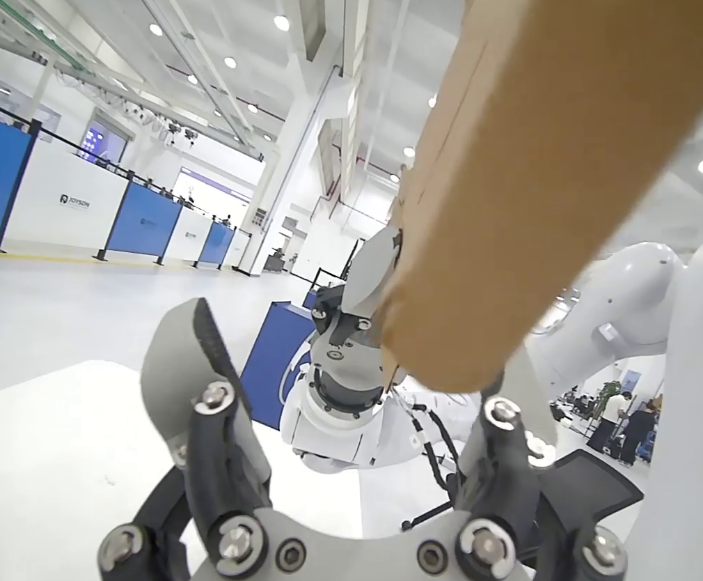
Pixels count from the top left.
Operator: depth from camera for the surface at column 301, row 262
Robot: About 772.4 centimeters.
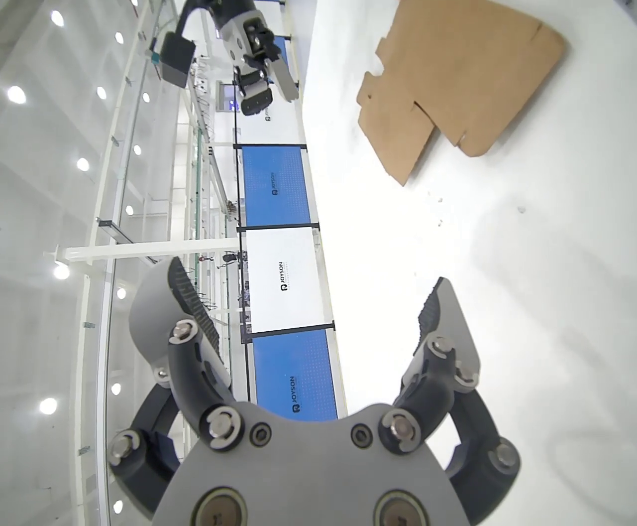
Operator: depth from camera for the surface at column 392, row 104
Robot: About 25.3 centimeters.
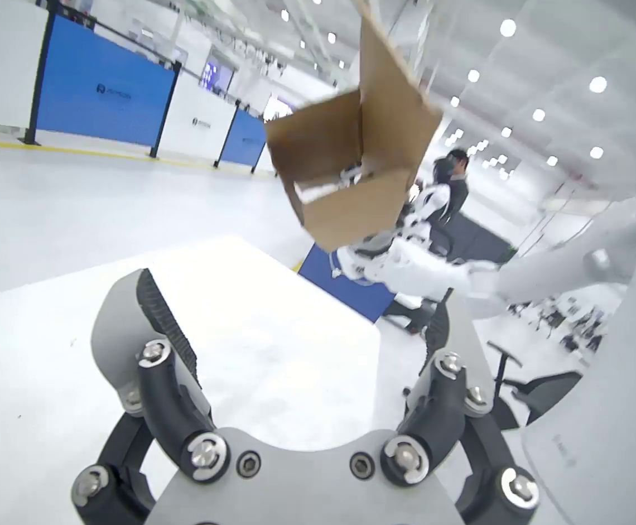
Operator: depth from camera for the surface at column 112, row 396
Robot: About 30.1 centimeters.
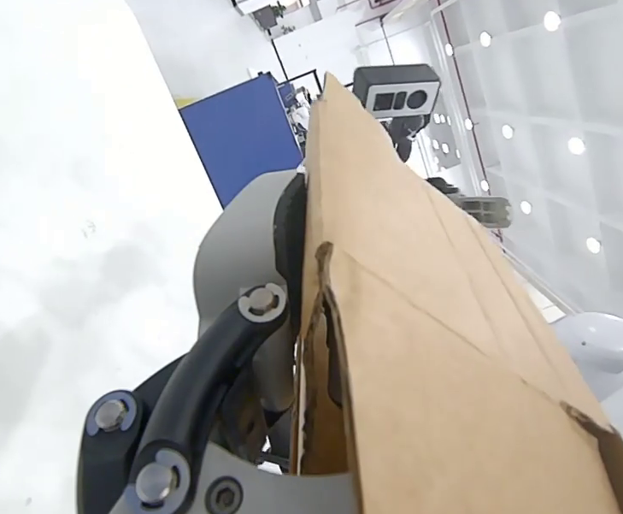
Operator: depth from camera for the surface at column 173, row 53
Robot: About 308.4 centimeters.
